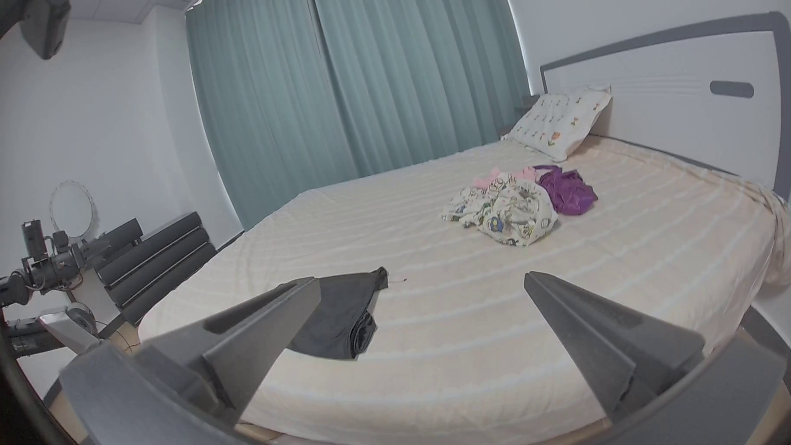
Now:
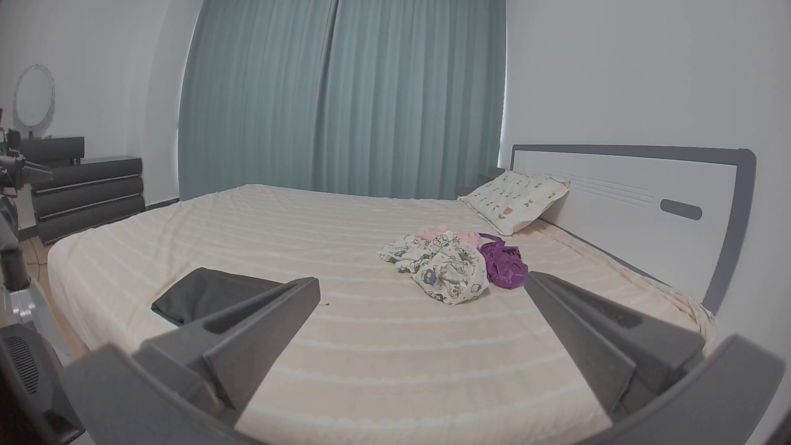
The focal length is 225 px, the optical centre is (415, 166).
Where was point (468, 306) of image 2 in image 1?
[542, 243]
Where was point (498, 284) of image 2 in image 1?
[567, 213]
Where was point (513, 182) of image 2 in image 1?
[552, 104]
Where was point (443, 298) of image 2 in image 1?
[515, 242]
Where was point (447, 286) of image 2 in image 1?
[516, 229]
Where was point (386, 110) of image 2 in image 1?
[401, 76]
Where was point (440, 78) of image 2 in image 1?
[442, 24]
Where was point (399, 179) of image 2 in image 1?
[437, 139]
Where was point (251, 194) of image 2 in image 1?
[305, 201]
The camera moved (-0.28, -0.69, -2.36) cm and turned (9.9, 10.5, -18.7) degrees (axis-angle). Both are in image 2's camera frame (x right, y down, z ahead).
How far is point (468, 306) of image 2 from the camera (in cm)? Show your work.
Match in image 1: (542, 243)
Lens distortion: too large to triangulate
Depth ~ 49.5 cm
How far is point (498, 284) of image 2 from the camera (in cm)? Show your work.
Match in image 1: (567, 213)
Lens distortion: too large to triangulate
Depth ~ 58.1 cm
